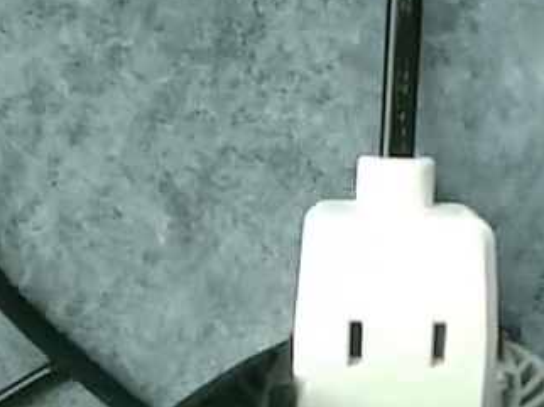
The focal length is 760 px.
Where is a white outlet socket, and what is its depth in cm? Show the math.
Pixel: (392, 264)
Edges: (293, 343), (495, 346)
Apparent size = √((495 − 293)² + (346 − 343)²) = 202 px
True size ≈ 3.0 cm
Distance from the camera = focal length × true size / apparent size = 760 × 3.0 / 202 = 11.3 cm
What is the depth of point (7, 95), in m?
0.132
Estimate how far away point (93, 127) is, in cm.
13.2
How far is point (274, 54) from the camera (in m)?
0.125
